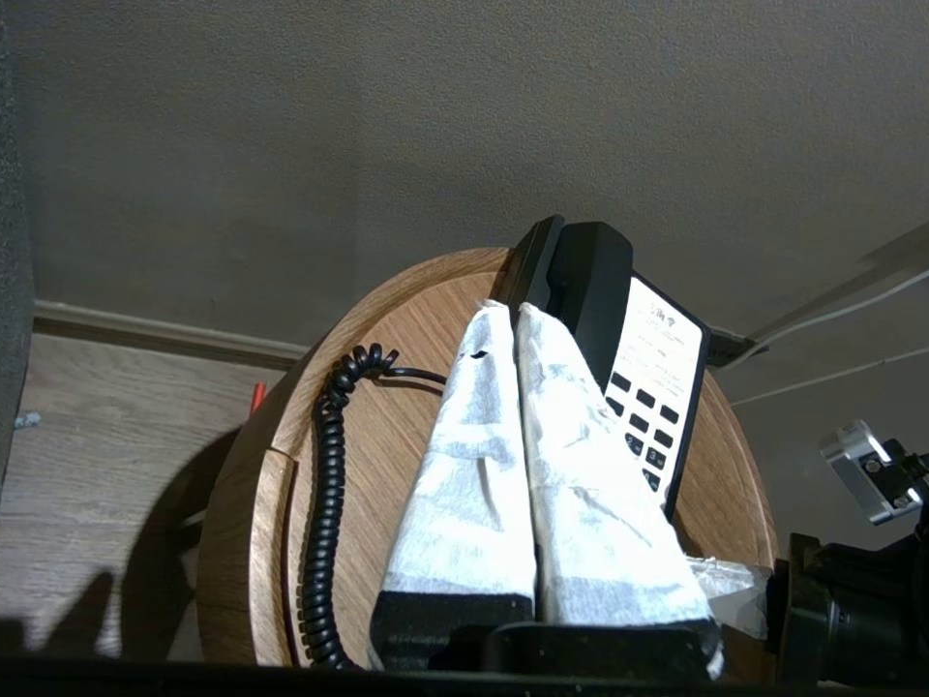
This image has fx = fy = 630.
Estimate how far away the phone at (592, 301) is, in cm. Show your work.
True size: about 16.8 cm
Endpoints: (533, 226), (692, 428)
Size in the image = sqrt((692 - 533)^2 + (428 - 226)^2) = 257 px
Distance = focal length * true size / size in the image = 630 * 16.8 / 257 = 41.2 cm
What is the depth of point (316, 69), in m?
0.413
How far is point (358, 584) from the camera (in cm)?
32.9
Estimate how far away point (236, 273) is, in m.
0.679
